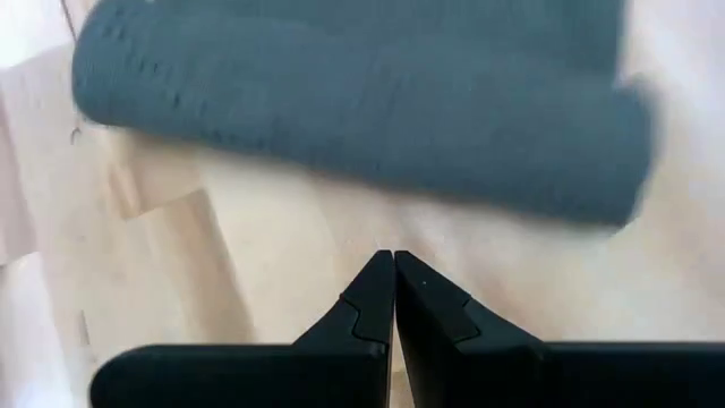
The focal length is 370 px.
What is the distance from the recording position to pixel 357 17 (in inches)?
6.93

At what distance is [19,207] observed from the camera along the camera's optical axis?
17.7cm

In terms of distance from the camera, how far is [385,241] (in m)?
0.17

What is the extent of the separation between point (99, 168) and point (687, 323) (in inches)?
10.64

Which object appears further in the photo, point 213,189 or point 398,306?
point 213,189

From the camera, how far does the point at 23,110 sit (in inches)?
7.36

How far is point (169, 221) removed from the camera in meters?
0.17

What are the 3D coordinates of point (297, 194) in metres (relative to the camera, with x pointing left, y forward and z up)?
(0.030, 0.168, 0.005)

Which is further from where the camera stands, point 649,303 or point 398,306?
point 649,303

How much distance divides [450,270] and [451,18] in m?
0.12

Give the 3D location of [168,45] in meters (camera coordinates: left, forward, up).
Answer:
(0.086, 0.161, 0.070)

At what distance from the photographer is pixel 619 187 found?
14.8 cm

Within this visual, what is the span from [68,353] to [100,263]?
4.0 cm

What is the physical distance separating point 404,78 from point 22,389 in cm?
21.5

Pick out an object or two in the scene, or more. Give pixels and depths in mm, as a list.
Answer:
- roll (363,102): 157 mm

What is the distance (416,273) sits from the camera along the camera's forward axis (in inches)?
3.39

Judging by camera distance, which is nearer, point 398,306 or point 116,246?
point 398,306

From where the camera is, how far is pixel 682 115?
0.534 ft
